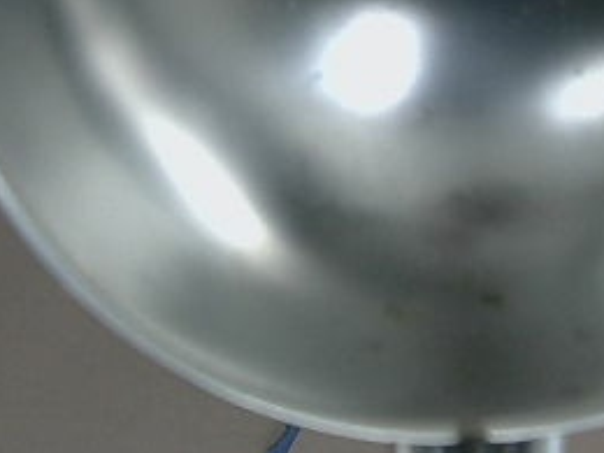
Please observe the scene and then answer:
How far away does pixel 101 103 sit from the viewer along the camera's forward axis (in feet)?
0.363

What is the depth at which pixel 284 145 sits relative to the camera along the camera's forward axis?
0.110m

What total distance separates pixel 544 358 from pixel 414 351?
0.043 feet

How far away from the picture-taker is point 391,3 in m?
0.109

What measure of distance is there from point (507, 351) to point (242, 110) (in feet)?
0.118

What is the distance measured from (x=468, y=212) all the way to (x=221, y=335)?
2.8cm

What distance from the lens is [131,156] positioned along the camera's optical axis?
0.365ft

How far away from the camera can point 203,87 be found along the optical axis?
0.111 metres

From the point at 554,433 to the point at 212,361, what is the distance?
34 millimetres

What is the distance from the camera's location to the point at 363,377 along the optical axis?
106 mm

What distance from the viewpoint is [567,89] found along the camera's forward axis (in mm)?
111

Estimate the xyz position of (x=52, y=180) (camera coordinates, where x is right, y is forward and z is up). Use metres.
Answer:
(-0.025, 0.110, 0.005)

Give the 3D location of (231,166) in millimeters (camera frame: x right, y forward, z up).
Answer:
(-7, 111, 6)

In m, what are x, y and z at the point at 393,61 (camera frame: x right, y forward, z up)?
(0.009, 0.110, 0.017)

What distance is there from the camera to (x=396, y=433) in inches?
4.13

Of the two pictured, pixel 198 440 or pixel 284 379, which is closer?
pixel 284 379

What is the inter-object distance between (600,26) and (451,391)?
0.134 ft

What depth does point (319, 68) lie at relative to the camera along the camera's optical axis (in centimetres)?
11.0

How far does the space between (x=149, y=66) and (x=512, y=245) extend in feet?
0.136

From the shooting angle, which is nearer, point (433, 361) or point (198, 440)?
point (433, 361)
